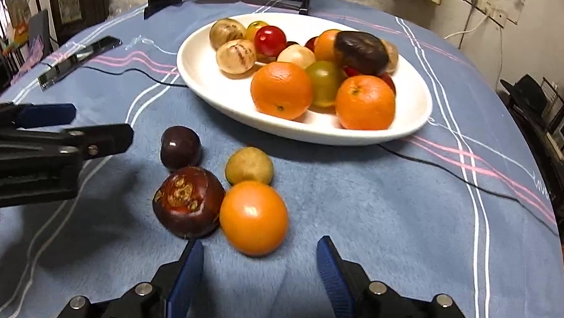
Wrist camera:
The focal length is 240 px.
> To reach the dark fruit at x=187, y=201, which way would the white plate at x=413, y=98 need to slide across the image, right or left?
left
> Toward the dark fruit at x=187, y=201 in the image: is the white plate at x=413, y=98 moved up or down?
down
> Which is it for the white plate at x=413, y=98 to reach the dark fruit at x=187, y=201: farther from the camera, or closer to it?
closer
